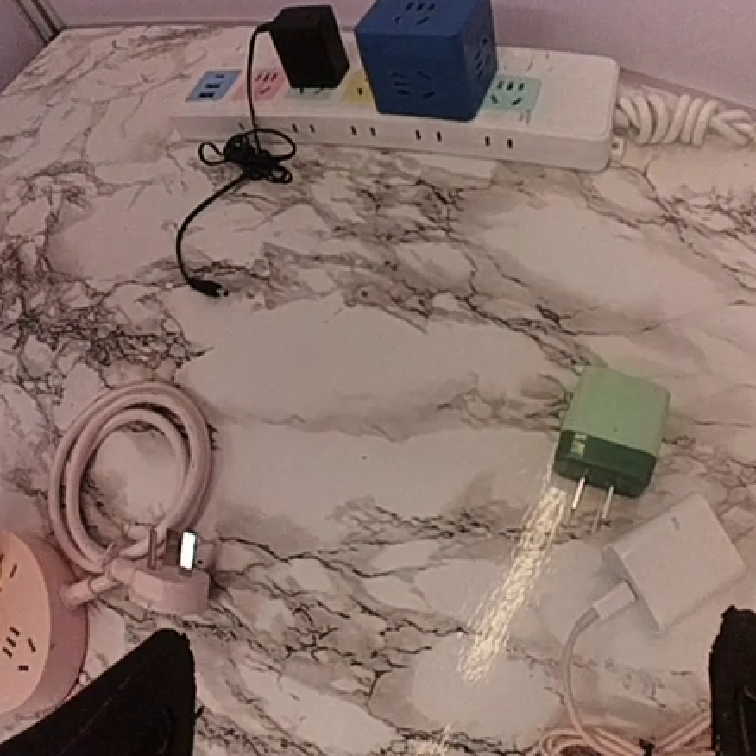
Carrying the white power strip to the blue cube at (425, 35) means a horizontal move to the left in the frame.
The vertical direction in the picture that takes the green charger to the blue cube at (425, 35) is up.
To get the green charger at (613, 427) to the position of the white power strip at (548, 107), move it in camera terms 1 cm left, 17 cm up and 8 cm forward.
